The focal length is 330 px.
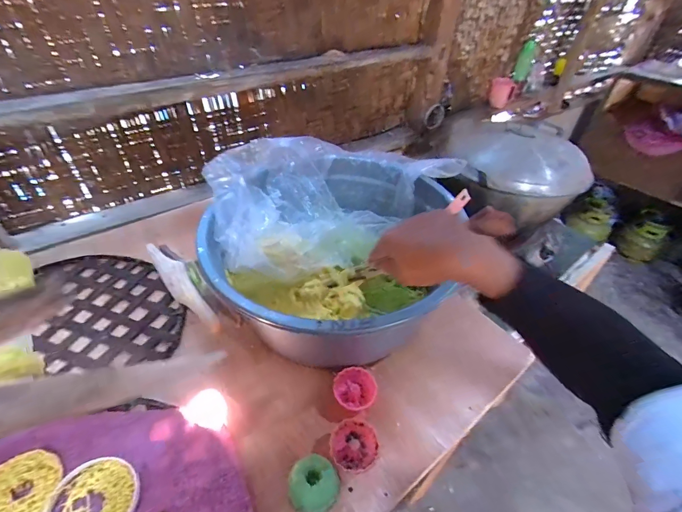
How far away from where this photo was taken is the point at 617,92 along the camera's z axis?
81.06 inches

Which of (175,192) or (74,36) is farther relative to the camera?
(175,192)

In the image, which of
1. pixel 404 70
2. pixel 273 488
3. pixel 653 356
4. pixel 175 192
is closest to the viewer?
pixel 653 356

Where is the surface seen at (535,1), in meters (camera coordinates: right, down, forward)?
(0.802, -1.047, 1.374)

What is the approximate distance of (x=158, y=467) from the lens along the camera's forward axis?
405mm

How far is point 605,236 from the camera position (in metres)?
2.110

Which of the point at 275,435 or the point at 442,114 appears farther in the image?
the point at 442,114

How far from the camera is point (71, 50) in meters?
0.710

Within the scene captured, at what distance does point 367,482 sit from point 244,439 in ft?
0.549

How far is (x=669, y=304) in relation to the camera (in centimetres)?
181.9

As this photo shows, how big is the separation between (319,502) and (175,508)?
16.5cm

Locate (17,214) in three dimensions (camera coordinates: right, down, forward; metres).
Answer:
(-0.752, -0.097, 0.777)

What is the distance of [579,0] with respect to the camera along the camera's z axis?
5.203 feet

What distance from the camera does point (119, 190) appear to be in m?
0.878

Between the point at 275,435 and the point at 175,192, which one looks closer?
the point at 275,435

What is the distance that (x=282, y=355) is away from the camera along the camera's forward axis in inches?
21.16

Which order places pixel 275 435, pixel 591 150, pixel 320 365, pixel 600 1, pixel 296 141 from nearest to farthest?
pixel 275 435 < pixel 320 365 < pixel 296 141 < pixel 600 1 < pixel 591 150

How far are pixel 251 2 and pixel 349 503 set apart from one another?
41.31 inches

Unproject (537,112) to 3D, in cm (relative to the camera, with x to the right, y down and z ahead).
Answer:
(106.9, -78.2, 181.5)

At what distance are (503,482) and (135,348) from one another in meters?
1.334

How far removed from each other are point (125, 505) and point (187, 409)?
0.368ft

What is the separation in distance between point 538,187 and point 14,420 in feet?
3.451

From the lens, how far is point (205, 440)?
426mm
